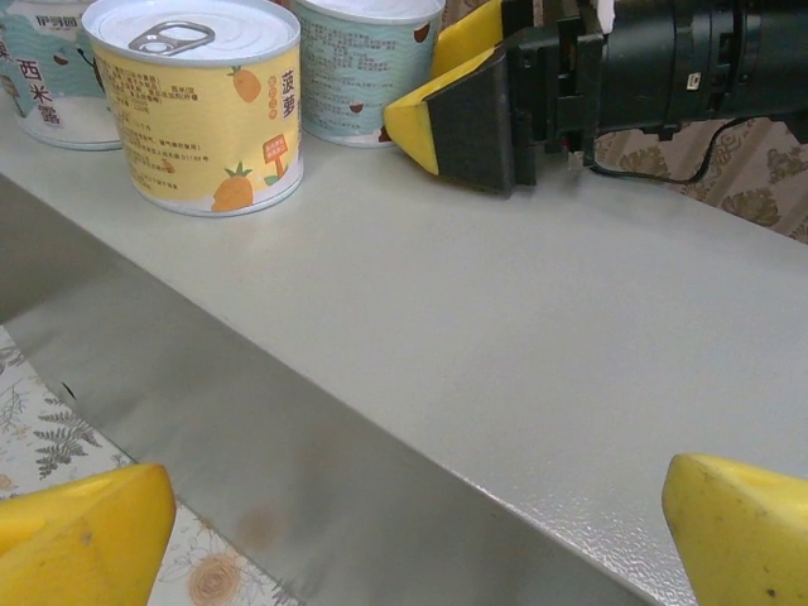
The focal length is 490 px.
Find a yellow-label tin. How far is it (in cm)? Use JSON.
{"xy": [200, 75], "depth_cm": 16.1}
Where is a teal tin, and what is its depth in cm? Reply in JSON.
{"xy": [366, 49], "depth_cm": 22.4}
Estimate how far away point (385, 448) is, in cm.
15.1
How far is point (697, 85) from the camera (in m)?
0.203
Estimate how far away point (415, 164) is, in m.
0.248
